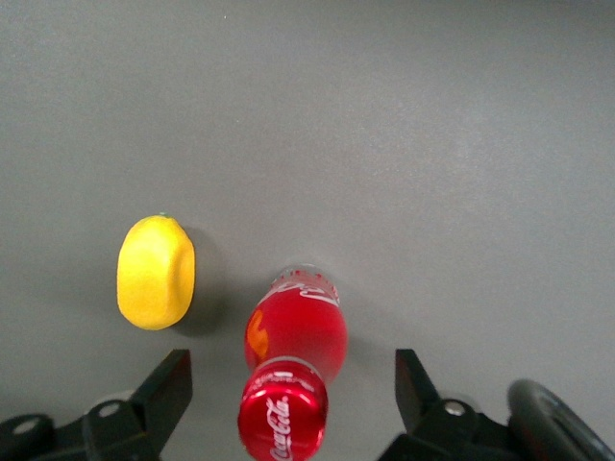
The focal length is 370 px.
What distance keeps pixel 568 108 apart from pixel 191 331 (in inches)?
13.25

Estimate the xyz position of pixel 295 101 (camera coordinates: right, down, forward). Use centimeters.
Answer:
(-1.3, -9.8, 28.0)

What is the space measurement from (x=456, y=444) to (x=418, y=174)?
225 millimetres

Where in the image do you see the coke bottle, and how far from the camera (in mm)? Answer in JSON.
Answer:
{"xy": [290, 369], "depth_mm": 110}

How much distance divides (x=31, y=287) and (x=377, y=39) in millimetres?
325

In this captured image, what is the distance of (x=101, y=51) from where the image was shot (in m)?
0.277

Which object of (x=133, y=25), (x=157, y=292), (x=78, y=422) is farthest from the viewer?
(x=133, y=25)

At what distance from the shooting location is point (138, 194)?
280 millimetres

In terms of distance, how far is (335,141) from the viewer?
0.922 feet

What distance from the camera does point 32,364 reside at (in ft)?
0.930

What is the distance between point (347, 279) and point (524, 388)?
15.6cm

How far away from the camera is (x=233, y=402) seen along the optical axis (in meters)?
0.285

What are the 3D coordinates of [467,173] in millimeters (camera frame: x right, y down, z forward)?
(119, -44, 283)

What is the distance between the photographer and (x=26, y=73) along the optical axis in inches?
10.89

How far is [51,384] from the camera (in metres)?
0.284

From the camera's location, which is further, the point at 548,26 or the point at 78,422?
the point at 548,26

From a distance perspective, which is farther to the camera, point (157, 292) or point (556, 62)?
point (556, 62)

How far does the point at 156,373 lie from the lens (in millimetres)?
120
